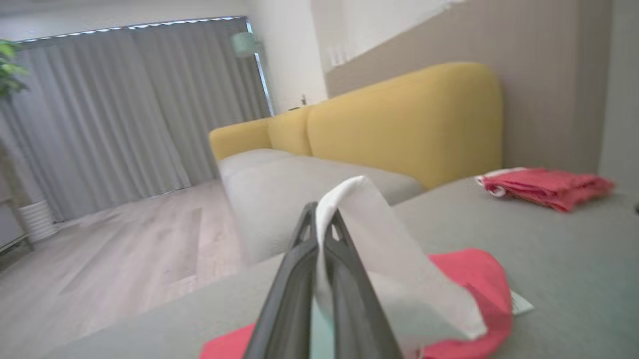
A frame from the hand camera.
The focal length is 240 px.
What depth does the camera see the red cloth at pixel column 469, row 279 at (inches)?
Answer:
9.4 inches
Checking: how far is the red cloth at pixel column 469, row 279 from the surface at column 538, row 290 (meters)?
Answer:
0.084 meters
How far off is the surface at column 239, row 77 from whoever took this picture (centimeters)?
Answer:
338.1 centimeters
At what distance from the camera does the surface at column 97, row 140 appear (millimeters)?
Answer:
2839 millimeters
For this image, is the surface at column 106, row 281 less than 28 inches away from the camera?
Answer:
No
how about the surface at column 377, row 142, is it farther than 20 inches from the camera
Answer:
Yes
